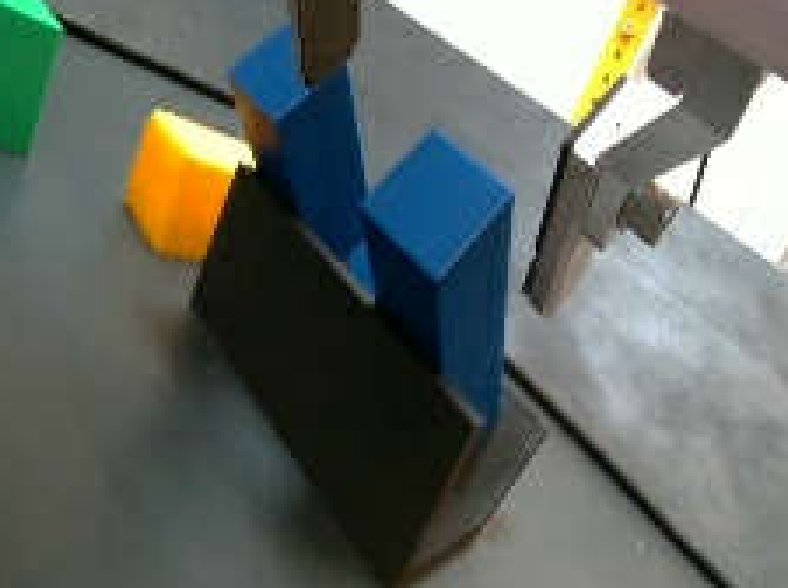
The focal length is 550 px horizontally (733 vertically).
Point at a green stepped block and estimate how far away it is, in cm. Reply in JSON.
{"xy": [5, 36], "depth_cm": 20.9}
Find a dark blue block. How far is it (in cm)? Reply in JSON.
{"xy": [439, 229], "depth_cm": 14.3}
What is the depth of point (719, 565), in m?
0.31
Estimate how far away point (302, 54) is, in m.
0.15
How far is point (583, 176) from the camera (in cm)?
10.1
